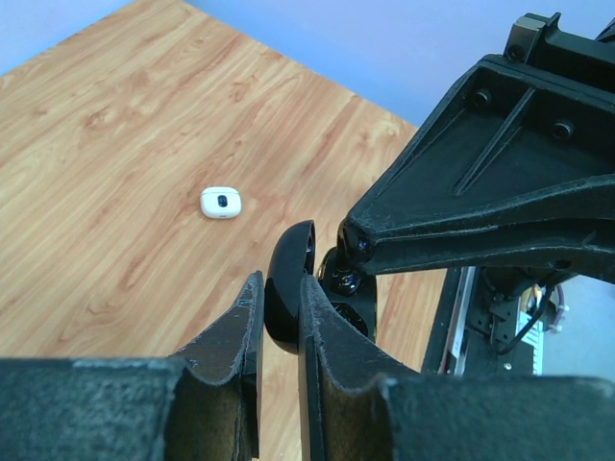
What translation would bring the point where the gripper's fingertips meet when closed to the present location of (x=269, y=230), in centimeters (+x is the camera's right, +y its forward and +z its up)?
(-4.4, 42.1, 1.9)

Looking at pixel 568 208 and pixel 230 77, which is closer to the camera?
pixel 568 208

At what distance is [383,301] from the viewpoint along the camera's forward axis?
563 millimetres

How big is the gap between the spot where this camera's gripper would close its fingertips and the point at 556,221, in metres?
0.099

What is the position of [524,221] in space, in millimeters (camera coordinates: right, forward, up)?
(70, 138, 3)

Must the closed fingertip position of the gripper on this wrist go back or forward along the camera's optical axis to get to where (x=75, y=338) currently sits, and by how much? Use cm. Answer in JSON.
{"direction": "forward", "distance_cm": 27.0}

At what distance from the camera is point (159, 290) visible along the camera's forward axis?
0.476 m

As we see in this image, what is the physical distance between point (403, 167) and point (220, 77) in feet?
2.106

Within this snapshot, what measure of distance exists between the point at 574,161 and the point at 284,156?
21.00 inches

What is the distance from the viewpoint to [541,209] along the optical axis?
0.441ft

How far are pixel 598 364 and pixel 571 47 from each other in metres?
0.625

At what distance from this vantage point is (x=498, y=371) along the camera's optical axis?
550 mm

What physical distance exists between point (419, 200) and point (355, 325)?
51 millimetres

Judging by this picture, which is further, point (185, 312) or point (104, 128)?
point (104, 128)

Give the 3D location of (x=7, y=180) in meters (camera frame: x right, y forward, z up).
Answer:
(-0.370, 0.490, 0.062)

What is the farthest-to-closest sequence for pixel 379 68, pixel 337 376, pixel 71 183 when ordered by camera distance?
1. pixel 379 68
2. pixel 71 183
3. pixel 337 376

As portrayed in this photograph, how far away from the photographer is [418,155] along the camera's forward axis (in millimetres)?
153

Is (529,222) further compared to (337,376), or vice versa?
(529,222)

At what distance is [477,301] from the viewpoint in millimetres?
603

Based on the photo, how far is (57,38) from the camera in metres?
0.638

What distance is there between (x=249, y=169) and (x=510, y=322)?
1.427 ft

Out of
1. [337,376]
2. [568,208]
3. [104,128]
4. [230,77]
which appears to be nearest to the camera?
[337,376]

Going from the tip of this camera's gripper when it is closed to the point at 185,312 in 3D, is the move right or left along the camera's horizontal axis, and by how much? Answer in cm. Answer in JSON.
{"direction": "left", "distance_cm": 13.1}

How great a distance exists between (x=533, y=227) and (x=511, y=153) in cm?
2.7

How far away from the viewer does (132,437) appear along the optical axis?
3.0 centimetres

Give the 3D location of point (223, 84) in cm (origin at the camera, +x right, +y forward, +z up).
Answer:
(-14.4, 70.4, 24.8)

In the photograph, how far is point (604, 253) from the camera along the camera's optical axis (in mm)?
152
